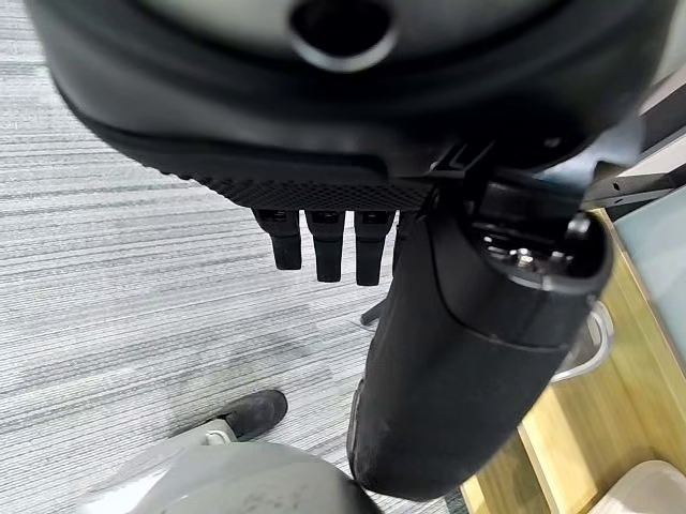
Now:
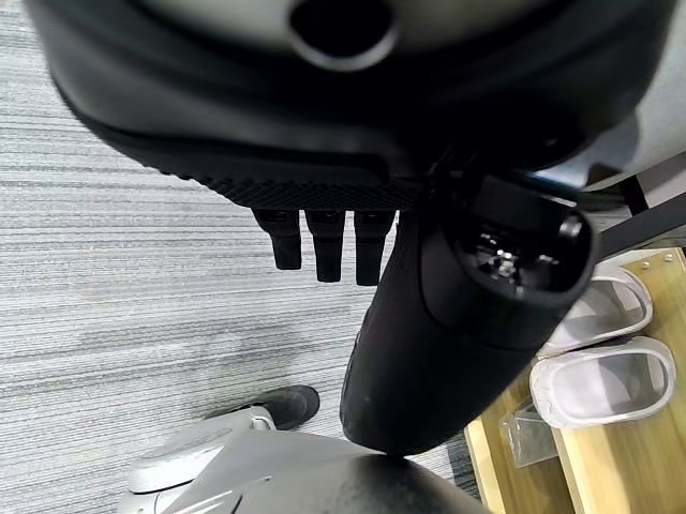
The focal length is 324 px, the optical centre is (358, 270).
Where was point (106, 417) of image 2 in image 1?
[62, 453]
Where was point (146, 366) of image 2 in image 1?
[97, 395]
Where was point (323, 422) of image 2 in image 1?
[292, 423]
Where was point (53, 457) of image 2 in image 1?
[10, 502]
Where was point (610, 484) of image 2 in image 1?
[563, 439]
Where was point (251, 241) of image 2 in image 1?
[196, 251]
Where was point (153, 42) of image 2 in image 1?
on the gripper
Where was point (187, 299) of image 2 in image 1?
[133, 320]
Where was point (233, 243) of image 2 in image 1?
[176, 256]
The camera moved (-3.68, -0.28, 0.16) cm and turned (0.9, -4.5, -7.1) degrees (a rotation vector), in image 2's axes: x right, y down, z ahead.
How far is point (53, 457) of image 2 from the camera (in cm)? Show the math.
Match in image 1: (10, 502)
Lens distortion: too large to triangulate
Estimated depth ≈ 42.2 cm
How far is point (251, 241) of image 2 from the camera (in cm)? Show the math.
Match in image 1: (196, 251)
Lens distortion: small
Corrected for the turn = (196, 251) rotated by (-0.9, 4.5, 7.1) degrees = (230, 239)
Parallax in x = 230 − 251 = -21 px
Pixels from centre = 230 − 358 = -128 px
Depth = (focal length × move right − pixels from centre × move ahead) ÷ parallax = (324 × (-3.68) − (-128) × 0.16) ÷ (-21) = (-1192.32 − (-20.48)) ÷ (-21) = -1171.84 ÷ (-21) = 55.8 cm
